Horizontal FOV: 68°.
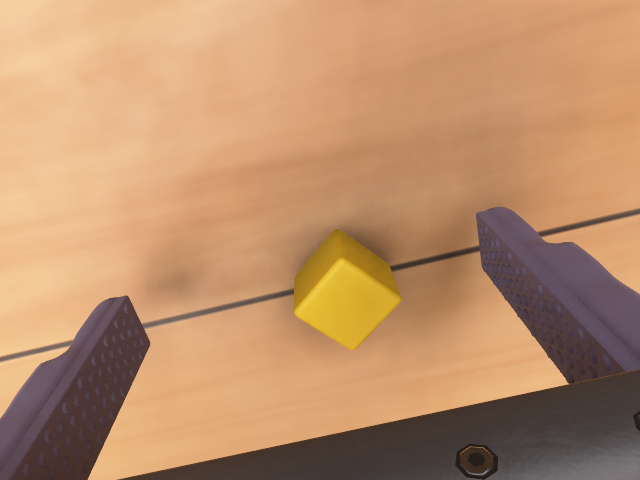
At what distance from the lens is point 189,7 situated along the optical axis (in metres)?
0.139

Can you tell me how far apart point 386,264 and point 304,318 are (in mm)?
38

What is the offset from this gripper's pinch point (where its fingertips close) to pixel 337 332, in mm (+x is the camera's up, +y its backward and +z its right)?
(-17, -4, 10)

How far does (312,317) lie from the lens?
0.503 feet

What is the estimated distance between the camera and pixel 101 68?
14.4 cm

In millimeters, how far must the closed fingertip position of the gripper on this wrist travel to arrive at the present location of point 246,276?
32

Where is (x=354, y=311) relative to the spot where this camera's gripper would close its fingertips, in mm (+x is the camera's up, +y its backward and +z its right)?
(-10, -1, 16)

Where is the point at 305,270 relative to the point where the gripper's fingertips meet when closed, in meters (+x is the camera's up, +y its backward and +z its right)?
(0.002, -0.015, 0.000)

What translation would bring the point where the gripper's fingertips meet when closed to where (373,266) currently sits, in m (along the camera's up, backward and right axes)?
(0.004, -0.007, 0.023)

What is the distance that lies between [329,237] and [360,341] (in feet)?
0.121

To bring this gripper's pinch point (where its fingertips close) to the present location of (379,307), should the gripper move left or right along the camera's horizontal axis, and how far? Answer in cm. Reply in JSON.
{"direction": "right", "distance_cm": 2.4}

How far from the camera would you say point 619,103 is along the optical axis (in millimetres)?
155

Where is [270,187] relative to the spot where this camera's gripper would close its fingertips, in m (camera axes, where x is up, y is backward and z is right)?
(0.031, -0.010, -0.012)

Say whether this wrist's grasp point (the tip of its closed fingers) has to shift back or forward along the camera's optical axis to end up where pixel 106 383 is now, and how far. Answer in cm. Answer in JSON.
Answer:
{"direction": "back", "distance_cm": 2.5}

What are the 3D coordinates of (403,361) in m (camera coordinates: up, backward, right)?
(-0.050, -0.194, 0.034)

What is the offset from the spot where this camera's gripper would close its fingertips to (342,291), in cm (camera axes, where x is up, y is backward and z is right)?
(-0.3, 0.2, 1.2)

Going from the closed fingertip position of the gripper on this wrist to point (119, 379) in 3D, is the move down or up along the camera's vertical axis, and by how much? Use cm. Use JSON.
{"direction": "down", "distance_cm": 2.6}

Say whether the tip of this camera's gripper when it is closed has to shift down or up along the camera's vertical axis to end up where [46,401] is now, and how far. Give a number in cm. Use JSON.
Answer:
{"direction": "down", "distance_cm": 2.4}

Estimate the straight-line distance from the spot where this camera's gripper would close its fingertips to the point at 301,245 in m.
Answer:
0.022

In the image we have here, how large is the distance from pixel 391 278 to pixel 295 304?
0.111 ft
